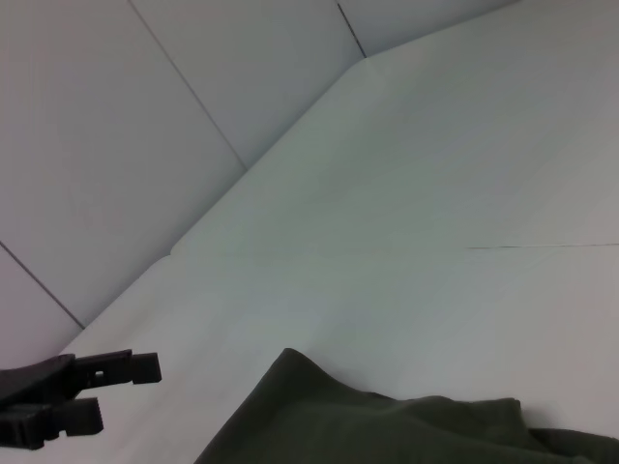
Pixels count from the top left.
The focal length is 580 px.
[request] What's the distance from my viewpoint to the surface at (185, 230)?
Options: 1975mm | 977mm
[reply] 977mm
[request] What's the distance from my viewpoint to the surface at (404, 325)?
Options: 458mm | 216mm
[reply] 458mm
[request] What's the distance from my viewpoint to the surface at (405, 236)?
Options: 565mm | 248mm | 164mm | 374mm
[reply] 565mm
[request] What's the distance from my viewpoint to the surface at (576, 65)?
Options: 1309mm | 927mm | 464mm | 656mm
[reply] 656mm
[request] What's the distance from my viewpoint to the surface at (238, 14)?
Options: 1897mm | 564mm | 1035mm
[reply] 1035mm
